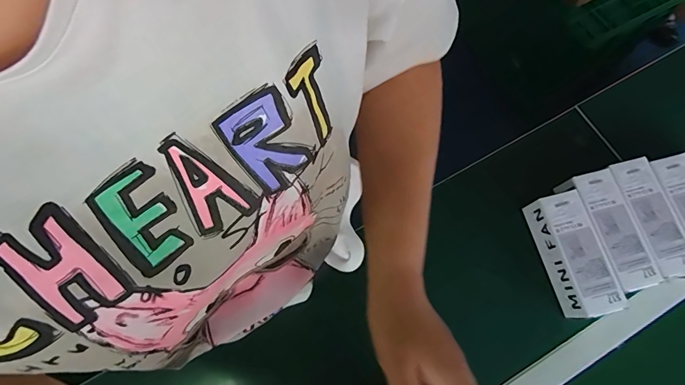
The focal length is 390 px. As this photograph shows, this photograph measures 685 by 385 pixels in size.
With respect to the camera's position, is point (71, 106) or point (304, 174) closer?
point (71, 106)

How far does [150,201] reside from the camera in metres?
0.188

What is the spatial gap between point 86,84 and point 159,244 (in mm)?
78

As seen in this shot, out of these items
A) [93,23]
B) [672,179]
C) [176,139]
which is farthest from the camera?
[672,179]

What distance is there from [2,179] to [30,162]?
0.011m

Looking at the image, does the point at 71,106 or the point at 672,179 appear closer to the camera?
the point at 71,106

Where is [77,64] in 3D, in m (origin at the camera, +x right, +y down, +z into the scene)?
(-0.108, -0.052, 0.160)

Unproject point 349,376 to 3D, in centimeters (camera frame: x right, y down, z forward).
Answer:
(1.0, 26.0, 55.2)

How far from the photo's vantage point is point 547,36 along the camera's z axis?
1330 millimetres

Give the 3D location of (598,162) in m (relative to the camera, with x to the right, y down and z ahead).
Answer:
(0.464, -0.055, 0.711)

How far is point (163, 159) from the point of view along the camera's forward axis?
0.184m

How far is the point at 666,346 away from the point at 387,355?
887mm

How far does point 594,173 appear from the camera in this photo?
1.922 feet

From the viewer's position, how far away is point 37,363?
0.184 meters

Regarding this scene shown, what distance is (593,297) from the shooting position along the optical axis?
1.734 feet

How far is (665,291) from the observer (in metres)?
0.555

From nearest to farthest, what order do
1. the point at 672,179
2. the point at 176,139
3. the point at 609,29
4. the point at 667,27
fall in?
the point at 176,139
the point at 672,179
the point at 609,29
the point at 667,27

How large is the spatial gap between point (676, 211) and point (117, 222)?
0.706m

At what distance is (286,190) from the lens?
0.208 meters

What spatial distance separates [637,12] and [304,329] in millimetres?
1336

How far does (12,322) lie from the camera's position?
165mm

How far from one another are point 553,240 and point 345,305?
1.047 feet

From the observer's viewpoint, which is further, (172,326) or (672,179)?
(672,179)
